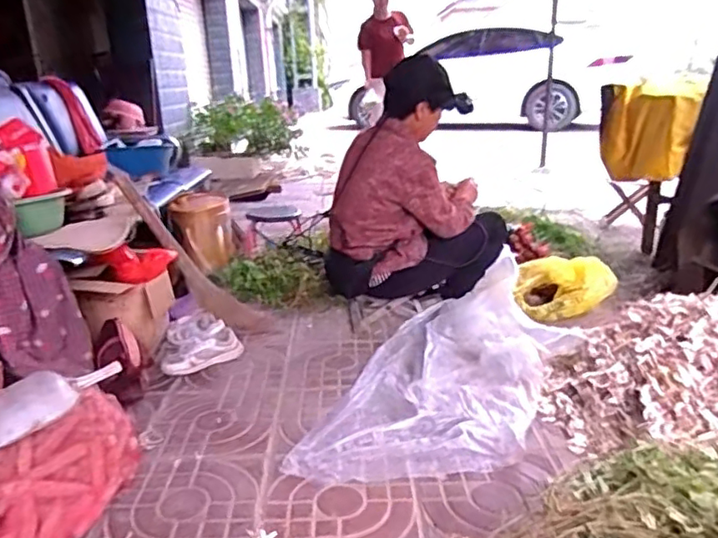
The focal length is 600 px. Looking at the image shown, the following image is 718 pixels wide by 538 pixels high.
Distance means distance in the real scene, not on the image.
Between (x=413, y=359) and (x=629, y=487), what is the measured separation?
774 millimetres

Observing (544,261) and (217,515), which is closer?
(217,515)

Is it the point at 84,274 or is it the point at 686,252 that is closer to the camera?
the point at 84,274

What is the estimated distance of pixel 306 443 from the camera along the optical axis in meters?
1.307

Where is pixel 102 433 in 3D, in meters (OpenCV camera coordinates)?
(-0.500, 0.320, 1.135)

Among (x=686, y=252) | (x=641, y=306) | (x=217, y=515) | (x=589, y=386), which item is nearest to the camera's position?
(x=217, y=515)

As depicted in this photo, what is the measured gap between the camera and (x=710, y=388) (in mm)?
1252

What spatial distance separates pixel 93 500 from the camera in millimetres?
1068

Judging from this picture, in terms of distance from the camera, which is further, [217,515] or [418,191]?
[418,191]

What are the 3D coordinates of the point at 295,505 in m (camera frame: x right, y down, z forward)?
(-0.121, 0.454, 1.126)

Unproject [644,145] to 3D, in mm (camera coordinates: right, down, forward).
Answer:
(1026, -444, 2220)

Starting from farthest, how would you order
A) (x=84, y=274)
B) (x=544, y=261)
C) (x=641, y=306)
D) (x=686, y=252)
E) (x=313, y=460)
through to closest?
(x=544, y=261) > (x=686, y=252) > (x=84, y=274) > (x=641, y=306) > (x=313, y=460)

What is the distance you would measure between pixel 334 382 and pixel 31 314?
0.748 meters

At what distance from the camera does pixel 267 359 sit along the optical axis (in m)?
1.735

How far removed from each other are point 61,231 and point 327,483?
36.56 inches

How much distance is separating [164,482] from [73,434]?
206 millimetres

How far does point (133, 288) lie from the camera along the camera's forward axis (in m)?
1.620

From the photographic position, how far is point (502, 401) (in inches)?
55.13

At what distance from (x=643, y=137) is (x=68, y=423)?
210.7 centimetres

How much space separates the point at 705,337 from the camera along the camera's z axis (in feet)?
4.390

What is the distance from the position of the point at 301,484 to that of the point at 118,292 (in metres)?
0.793

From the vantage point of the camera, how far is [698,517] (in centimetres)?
87.4

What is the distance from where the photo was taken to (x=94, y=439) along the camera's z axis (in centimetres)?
112.6
